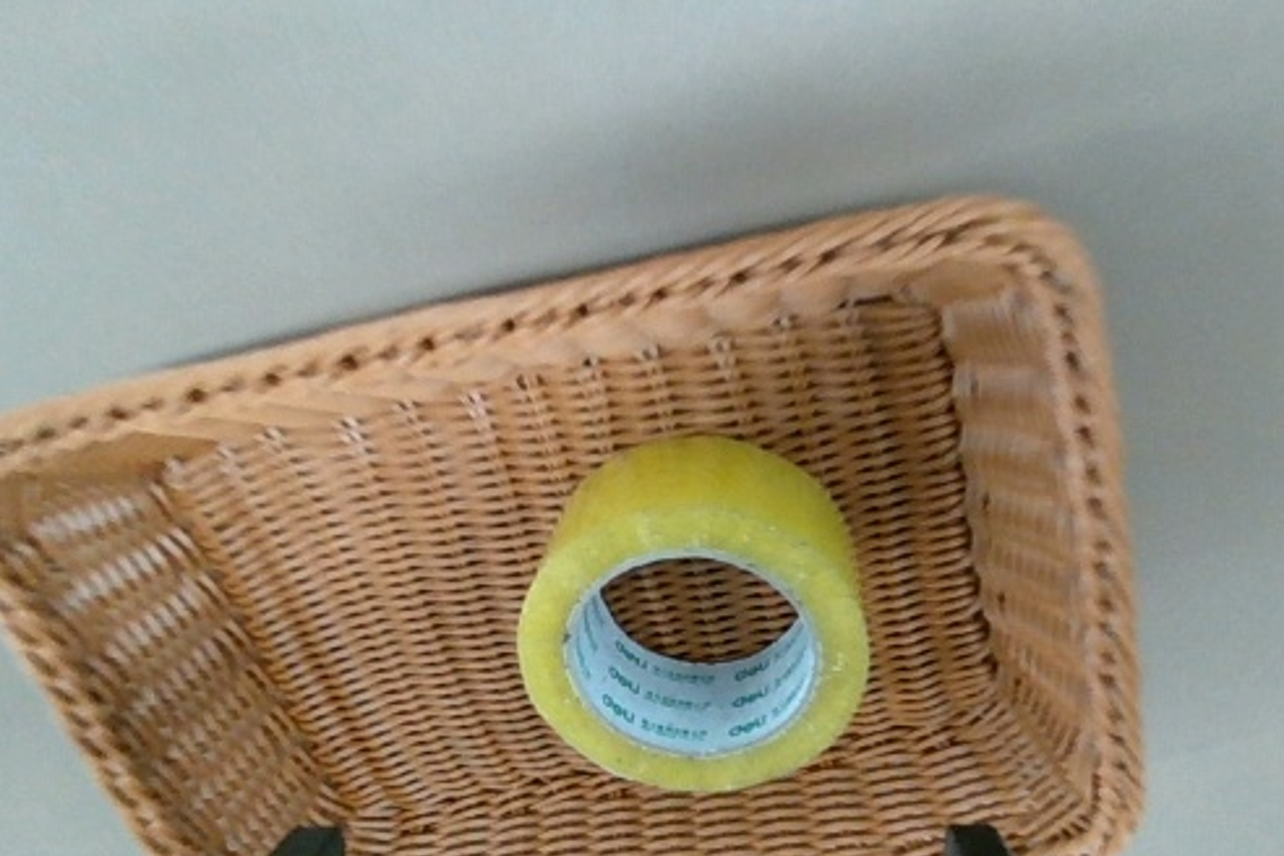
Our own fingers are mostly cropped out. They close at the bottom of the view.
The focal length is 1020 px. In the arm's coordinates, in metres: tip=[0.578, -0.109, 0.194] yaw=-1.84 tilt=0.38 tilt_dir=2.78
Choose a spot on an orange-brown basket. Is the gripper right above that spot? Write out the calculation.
Orange-brown basket: pixel (254, 565)
Spot straight below the gripper: (700, 393)
Offset right in the picture: about -0.164 m
Offset up in the picture: about -0.065 m
Picture right, in the arm's axes = (cos(yaw), sin(yaw)) = (cos(-1.84), sin(-1.84)) = (-0.266, -0.964)
Picture up, in the arm's axes = (-sin(yaw), cos(yaw)) = (0.964, -0.266)
Move = offset right * picture right + offset up * picture up = -0.164 * (-0.266, -0.964) + (-0.065) * (0.964, -0.266) = (-0.019, 0.175) m
Goal = tip + move = (0.578, -0.109) + (-0.019, 0.175) = (0.559, 0.066) m
Distance to move = sqrt((-0.019)^2 + 0.175^2) = 0.176 m
Lined up (within 0.02 m)? 0.176 >= 0.02, so no
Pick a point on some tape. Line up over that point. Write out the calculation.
Tape: pixel (666, 721)
Spot straight below the gripper: (700, 393)
Offset right in the picture: about -0.011 m
Offset up in the picture: about -0.098 m
Picture right, in the arm's axes = (cos(yaw), sin(yaw)) = (cos(-1.84), sin(-1.84)) = (-0.266, -0.964)
Picture up, in the arm's axes = (-sin(yaw), cos(yaw)) = (0.964, -0.266)
Move = offset right * picture right + offset up * picture up = -0.011 * (-0.266, -0.964) + (-0.098) * (0.964, -0.266) = (-0.092, 0.037) m
Goal = tip + move = (0.578, -0.109) + (-0.092, 0.037) = (0.486, -0.072) m
Distance to move = sqrt((-0.092)^2 + 0.037^2) = 0.099 m
Lined up to begin with (within 0.02 m)? 0.099 >= 0.02, so no
